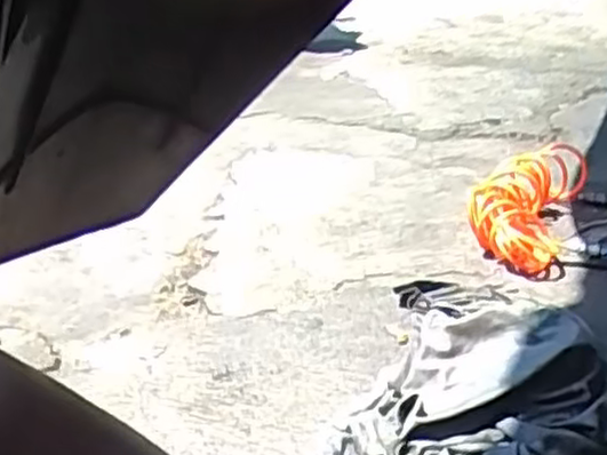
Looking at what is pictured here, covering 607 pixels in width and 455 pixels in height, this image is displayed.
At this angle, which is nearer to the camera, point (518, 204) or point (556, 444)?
point (556, 444)

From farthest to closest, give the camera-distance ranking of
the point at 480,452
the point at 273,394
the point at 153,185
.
the point at 273,394, the point at 480,452, the point at 153,185

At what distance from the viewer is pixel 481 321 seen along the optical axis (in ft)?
3.279

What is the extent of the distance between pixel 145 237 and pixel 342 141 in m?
0.737

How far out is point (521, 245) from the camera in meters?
1.308

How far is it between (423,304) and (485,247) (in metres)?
0.229

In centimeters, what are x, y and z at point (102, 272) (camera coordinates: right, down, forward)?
(-33.3, 7.5, 137.1)

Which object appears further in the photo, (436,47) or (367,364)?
(436,47)

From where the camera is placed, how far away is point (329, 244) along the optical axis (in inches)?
56.44

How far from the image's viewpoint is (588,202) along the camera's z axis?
152.0 cm

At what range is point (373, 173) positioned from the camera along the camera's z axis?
5.724 ft

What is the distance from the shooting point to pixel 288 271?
1.291 metres

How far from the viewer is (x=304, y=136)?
2067mm

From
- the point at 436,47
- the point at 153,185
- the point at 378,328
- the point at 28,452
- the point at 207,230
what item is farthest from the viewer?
the point at 436,47

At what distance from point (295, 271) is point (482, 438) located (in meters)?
0.509

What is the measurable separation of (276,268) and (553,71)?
5.093 ft

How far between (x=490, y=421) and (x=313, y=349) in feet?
0.963

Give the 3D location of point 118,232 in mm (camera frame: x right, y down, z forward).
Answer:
(-321, 9, 1435)

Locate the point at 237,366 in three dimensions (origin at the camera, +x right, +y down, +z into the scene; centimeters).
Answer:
(-8.4, 17.7, 105.0)

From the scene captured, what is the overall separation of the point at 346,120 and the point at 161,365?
116.5 cm

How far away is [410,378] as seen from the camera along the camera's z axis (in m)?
0.937

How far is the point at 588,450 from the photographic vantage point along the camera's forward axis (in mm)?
839

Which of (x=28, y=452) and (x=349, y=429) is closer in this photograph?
(x=28, y=452)
